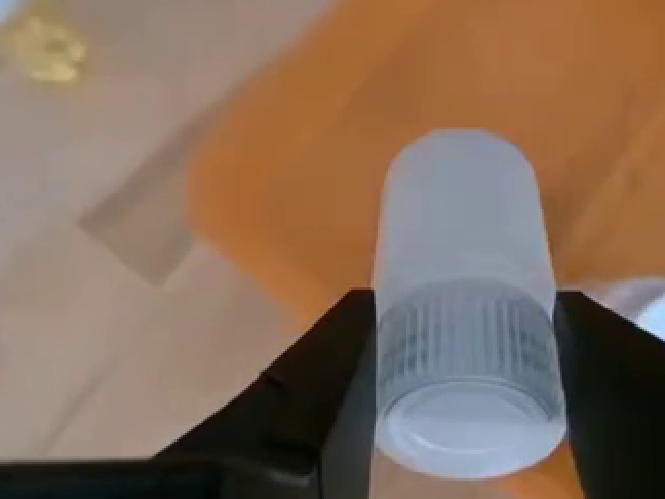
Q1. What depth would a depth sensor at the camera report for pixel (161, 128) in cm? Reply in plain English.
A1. It's roughly 22.2 cm from the lens.

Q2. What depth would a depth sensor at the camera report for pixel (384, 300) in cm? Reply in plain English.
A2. It's roughly 10.8 cm from the lens.

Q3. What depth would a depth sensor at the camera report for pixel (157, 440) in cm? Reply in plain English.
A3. It's roughly 21.4 cm from the lens.

